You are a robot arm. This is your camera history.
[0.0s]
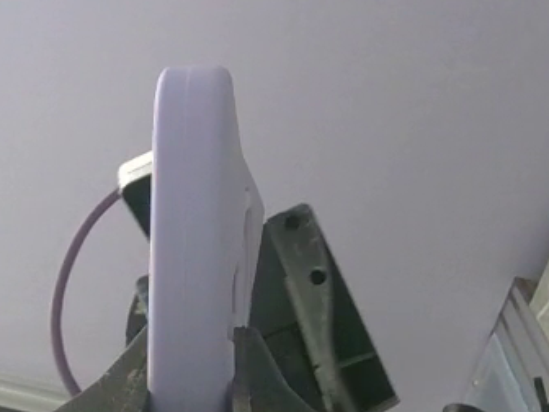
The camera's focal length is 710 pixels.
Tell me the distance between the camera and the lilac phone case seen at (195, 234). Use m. 0.112 m.
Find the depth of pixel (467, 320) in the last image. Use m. 0.857 m.
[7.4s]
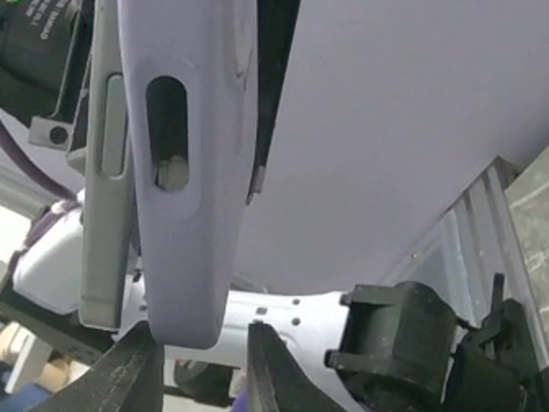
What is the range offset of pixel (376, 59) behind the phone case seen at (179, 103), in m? 0.598 m.
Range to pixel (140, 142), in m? 0.101 m.
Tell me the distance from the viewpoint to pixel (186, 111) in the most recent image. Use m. 0.099 m.
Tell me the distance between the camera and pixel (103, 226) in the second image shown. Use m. 0.121 m.
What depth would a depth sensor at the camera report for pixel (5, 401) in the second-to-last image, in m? 0.902 m.
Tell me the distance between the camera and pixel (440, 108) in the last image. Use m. 0.720 m.
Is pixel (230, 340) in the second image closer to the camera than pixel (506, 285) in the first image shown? Yes.
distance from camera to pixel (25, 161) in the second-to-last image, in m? 0.808 m.
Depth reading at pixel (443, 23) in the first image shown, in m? 0.732 m.
